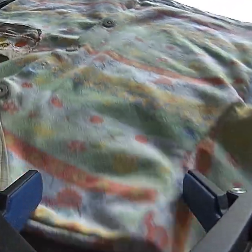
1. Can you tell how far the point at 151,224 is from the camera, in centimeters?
~14.5cm
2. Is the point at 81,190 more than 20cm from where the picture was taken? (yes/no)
no
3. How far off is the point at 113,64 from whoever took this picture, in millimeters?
~258mm
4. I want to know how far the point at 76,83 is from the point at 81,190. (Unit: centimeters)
~10.0cm
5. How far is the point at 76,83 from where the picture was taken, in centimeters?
~23.5cm
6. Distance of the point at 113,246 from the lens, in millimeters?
~139mm
